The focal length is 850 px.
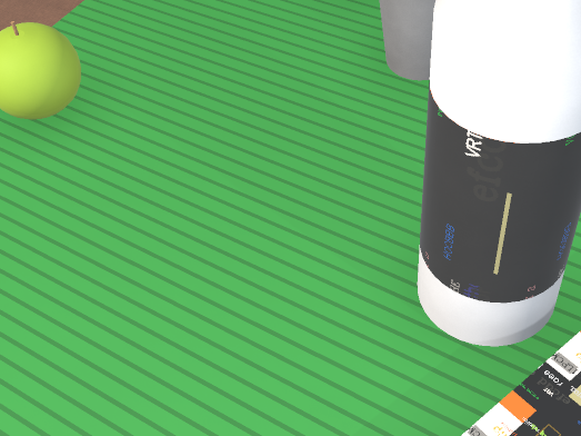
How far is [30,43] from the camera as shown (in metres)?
0.56

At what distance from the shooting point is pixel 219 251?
51.3 cm

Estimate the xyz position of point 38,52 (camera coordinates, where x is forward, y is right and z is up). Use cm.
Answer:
(56.3, -16.9, 11.0)

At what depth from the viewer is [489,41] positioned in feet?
1.04

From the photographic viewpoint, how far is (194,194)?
546 millimetres

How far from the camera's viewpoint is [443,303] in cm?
44.6

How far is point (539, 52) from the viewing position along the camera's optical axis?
1.026 ft

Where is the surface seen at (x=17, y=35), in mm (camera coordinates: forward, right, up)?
(568, -185, 123)

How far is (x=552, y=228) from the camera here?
0.39 m

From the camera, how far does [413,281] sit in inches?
19.17

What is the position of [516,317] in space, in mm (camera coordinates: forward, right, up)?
(436, 115, -51)

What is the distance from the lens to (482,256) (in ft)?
1.32

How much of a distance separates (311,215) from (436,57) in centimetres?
19.5
